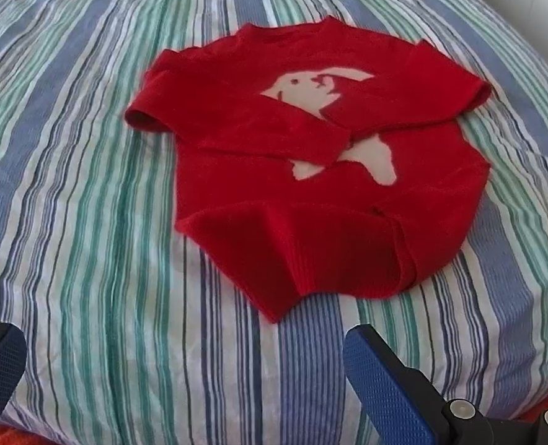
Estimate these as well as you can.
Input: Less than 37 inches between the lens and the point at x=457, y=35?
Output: Yes
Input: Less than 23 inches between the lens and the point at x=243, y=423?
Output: Yes
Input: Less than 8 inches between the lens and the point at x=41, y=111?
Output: No
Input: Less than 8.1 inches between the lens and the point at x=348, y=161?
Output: No
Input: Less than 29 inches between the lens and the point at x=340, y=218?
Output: Yes
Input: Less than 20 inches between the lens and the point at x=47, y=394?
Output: Yes
